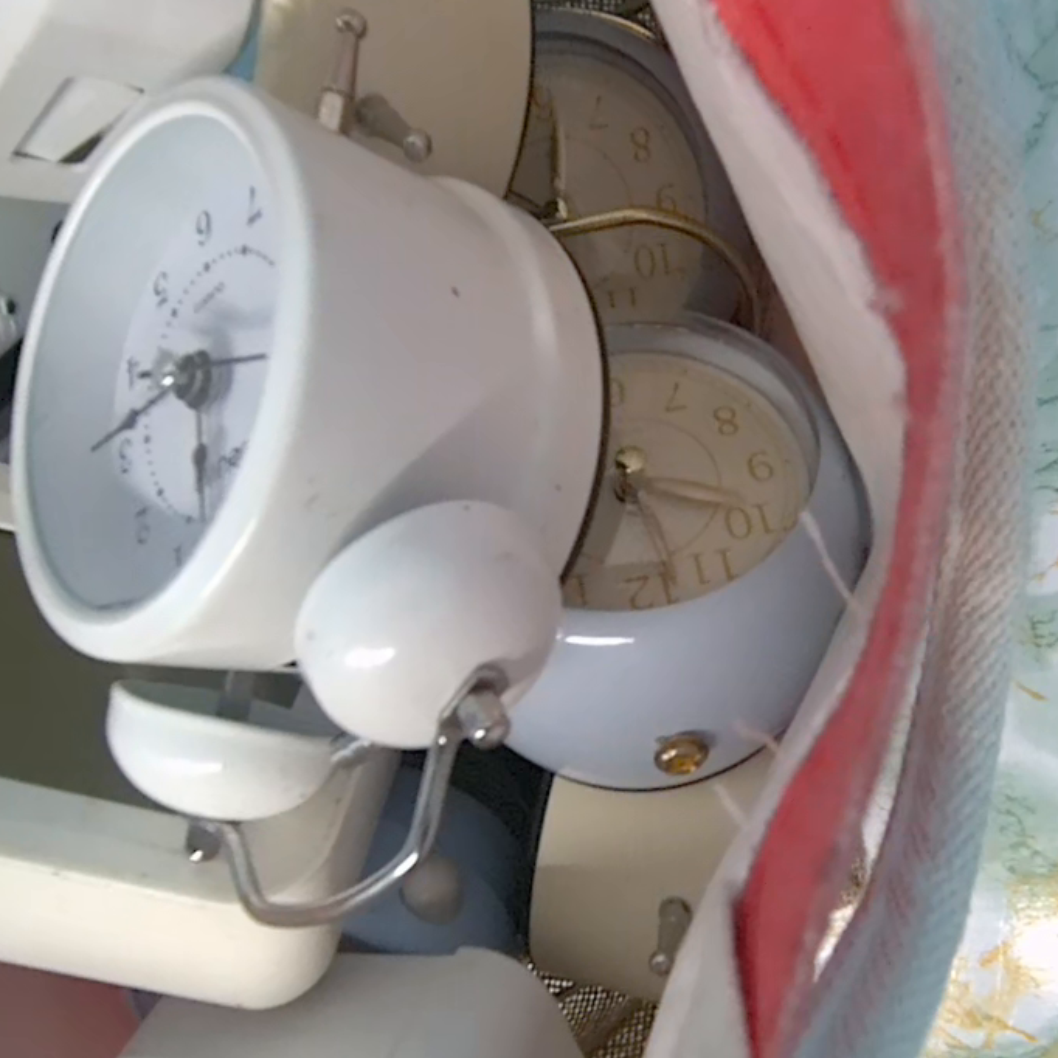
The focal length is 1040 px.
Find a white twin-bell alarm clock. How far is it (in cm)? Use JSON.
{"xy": [343, 466], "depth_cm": 12.3}
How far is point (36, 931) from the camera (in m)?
0.158
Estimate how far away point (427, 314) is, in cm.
13.0
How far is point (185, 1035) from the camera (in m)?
0.185
